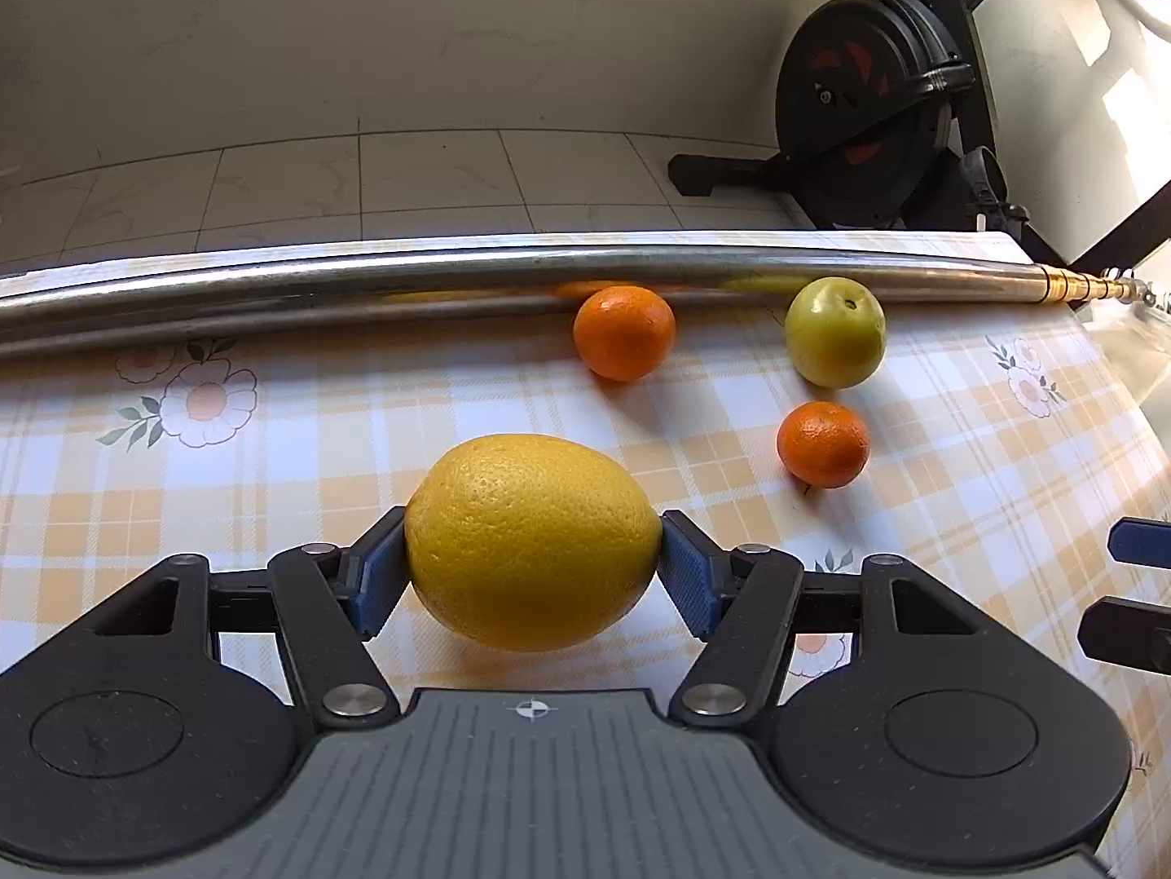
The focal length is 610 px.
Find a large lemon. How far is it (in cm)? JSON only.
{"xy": [529, 536], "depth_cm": 11.6}
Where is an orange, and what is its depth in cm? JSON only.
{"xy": [624, 330], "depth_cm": 21.9}
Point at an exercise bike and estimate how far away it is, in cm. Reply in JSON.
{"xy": [878, 77], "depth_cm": 88.2}
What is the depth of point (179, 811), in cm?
3.9
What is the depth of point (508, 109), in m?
1.209
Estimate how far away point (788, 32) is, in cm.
115.2
